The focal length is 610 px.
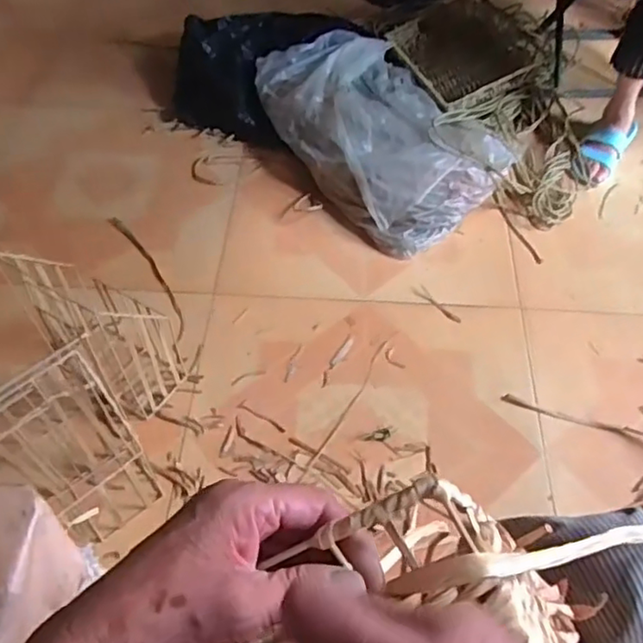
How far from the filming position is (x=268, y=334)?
112.0cm

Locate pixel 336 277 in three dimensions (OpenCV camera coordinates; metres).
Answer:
(0.028, -0.085, 1.191)

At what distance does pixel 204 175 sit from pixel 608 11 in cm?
129.5

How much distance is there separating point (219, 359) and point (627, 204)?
0.946 m

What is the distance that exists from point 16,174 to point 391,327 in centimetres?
92.5

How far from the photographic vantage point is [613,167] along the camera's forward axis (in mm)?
1379

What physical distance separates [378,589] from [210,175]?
1.218 metres

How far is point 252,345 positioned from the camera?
1.108m

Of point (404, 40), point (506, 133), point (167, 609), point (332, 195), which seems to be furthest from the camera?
point (404, 40)

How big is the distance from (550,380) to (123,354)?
0.726m

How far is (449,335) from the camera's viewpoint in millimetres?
1132

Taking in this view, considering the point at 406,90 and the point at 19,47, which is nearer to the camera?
the point at 406,90

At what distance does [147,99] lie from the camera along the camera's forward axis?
4.973 feet

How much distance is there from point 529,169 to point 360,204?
40.3 centimetres

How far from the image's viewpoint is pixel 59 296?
100.2 cm

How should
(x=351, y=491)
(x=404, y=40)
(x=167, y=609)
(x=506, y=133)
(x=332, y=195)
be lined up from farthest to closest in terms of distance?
(x=404, y=40)
(x=506, y=133)
(x=332, y=195)
(x=351, y=491)
(x=167, y=609)

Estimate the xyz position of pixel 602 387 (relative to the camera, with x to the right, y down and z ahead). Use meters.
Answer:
(0.485, 0.115, 1.060)

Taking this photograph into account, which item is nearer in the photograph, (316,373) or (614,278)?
(316,373)

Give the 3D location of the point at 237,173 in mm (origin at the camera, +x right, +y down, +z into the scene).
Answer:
(-190, -333, 1386)

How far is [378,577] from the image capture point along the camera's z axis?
290 mm

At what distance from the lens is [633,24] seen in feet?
4.081

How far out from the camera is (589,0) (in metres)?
1.846

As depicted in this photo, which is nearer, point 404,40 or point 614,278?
point 614,278
